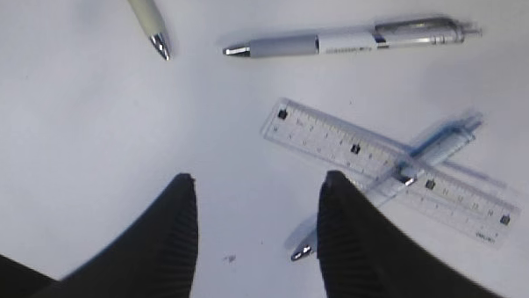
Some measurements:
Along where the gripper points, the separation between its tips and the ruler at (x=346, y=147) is 128 millimeters.
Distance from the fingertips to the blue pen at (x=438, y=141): 183 millimeters.
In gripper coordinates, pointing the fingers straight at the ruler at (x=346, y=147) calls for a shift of 58 millimeters to the right and 67 millimeters down.
